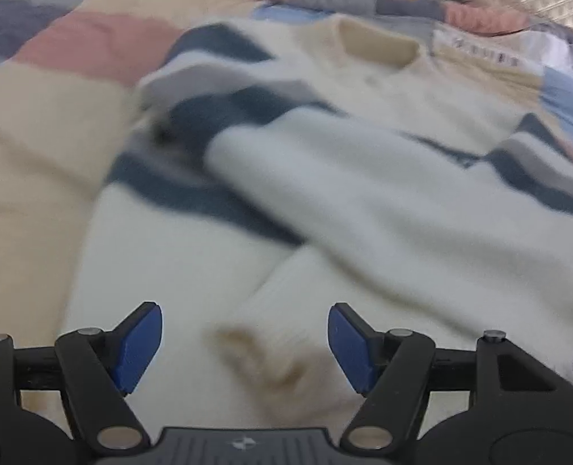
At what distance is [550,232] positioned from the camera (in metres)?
0.32

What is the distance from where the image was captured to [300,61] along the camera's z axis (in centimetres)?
46.5

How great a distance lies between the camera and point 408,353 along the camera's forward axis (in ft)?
0.31

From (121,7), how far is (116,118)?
11.17 inches

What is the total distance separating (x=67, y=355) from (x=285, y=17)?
65.8cm

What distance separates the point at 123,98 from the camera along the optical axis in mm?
344

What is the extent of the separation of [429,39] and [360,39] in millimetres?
274

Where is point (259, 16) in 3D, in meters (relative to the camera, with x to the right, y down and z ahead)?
(-0.037, -0.333, 0.600)

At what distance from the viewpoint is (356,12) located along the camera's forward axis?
0.69 meters

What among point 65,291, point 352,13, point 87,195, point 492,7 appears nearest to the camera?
point 65,291

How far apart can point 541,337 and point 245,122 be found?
0.809 feet

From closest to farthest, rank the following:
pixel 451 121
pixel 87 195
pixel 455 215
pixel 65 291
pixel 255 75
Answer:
pixel 65 291 → pixel 87 195 → pixel 455 215 → pixel 255 75 → pixel 451 121

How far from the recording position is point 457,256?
263 mm

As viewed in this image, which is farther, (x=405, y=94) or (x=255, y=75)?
(x=405, y=94)

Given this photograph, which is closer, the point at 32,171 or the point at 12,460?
the point at 12,460

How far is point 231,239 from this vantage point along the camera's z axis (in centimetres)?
24.4

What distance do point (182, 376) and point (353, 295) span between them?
102 mm

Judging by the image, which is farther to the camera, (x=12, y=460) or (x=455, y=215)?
(x=455, y=215)

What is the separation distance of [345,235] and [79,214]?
16.0 cm

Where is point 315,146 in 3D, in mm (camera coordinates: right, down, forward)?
(20, -58, 284)

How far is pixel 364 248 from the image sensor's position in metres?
0.24

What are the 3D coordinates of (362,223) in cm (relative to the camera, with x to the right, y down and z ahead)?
(4.5, -0.5, 24.9)

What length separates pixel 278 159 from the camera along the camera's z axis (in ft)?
0.85
